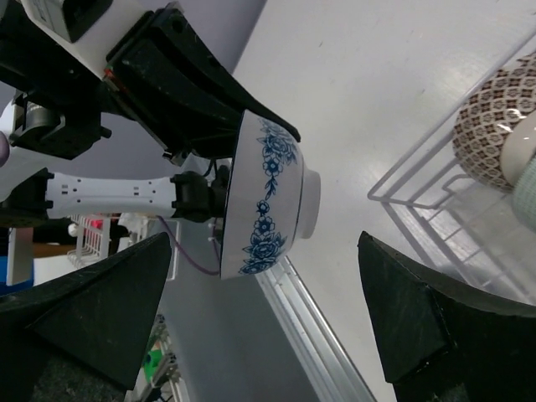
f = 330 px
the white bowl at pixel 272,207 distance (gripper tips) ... 39 millimeters.
